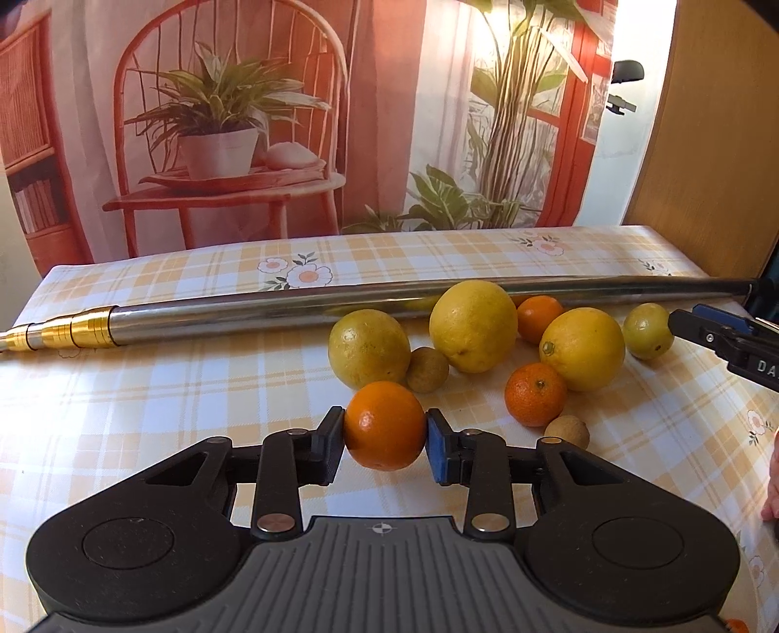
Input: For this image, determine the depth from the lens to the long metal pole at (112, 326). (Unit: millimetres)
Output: ~206 mm.
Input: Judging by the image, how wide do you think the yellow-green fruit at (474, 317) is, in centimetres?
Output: ~5.3 cm.
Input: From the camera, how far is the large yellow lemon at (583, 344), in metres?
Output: ~0.193 m.
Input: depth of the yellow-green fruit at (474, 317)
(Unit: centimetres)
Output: ~20.2 cm.
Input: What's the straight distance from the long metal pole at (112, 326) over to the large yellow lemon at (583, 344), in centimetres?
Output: ~31.0 cm.
